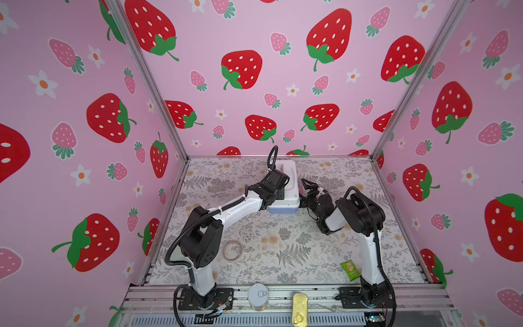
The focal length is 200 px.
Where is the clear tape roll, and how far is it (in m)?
(232, 250), 0.882 m
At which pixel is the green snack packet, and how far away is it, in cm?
(352, 273), 80.1 cm
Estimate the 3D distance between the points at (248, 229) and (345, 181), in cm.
60.6
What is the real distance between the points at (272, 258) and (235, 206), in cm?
41.9
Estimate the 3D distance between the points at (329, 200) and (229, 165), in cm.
64.1
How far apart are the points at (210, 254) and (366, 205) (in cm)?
43.8
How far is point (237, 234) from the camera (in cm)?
92.4
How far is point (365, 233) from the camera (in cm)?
60.0
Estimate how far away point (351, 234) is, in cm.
92.4
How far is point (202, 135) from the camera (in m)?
1.160
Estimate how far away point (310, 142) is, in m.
1.210
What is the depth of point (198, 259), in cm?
47.6
